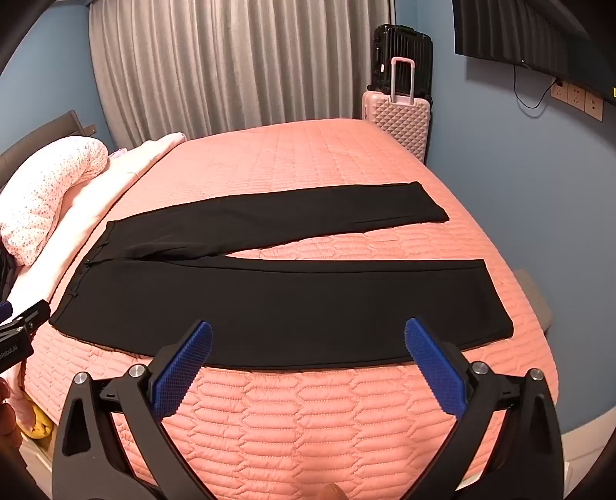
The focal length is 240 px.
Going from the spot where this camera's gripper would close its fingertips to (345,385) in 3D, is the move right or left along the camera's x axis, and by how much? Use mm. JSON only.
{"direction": "right", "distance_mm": 47}

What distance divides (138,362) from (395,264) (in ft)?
1.501

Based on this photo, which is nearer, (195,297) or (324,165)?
(195,297)

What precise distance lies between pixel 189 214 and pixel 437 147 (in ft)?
4.922

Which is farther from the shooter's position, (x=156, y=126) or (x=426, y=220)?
(x=156, y=126)

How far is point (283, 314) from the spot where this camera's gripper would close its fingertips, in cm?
20.7

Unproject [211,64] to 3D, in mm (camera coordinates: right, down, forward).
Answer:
(-694, -1357, 1214)

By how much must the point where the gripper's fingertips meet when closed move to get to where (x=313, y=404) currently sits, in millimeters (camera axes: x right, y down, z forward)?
(7, 146, 112)

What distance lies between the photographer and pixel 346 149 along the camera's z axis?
0.833 meters

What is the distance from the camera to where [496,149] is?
0.785m

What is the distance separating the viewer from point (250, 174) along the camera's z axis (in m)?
0.713

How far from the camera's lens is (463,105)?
2.992ft

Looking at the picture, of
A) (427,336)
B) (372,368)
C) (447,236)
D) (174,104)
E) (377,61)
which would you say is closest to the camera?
(427,336)

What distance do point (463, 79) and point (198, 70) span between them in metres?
1.729

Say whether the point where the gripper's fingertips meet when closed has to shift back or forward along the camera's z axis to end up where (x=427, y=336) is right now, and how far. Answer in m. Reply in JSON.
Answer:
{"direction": "back", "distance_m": 0.041}

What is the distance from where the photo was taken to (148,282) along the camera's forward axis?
0.379m

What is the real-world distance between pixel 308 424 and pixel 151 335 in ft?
0.886

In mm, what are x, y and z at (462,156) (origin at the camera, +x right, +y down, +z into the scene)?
(888, -544, 1070)

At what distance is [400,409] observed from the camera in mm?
223

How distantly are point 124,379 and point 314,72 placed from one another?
6.075ft

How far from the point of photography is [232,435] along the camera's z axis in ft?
0.688

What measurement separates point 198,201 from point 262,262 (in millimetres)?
326

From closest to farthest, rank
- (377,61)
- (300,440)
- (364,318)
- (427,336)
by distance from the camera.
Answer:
1. (427,336)
2. (300,440)
3. (364,318)
4. (377,61)

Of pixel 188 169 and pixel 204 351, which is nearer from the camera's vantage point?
pixel 204 351

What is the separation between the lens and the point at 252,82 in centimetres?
132.0

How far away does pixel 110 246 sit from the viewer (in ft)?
1.584

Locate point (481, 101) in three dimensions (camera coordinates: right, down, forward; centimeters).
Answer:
(87.3, -75.2, 76.8)
